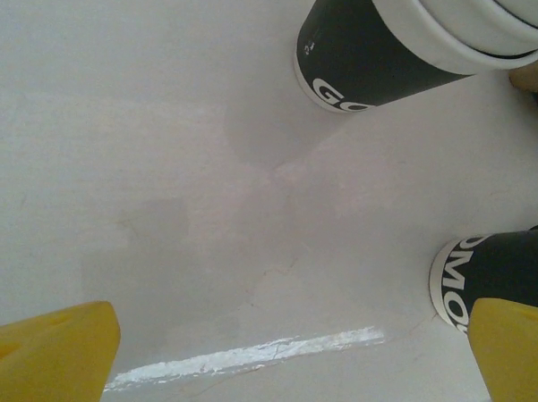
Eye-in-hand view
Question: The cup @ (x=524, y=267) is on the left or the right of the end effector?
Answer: Going by the photo, right.

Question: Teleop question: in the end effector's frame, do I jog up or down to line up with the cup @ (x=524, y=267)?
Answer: Go down.

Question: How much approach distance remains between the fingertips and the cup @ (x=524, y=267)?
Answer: Looks like 0.064 m.

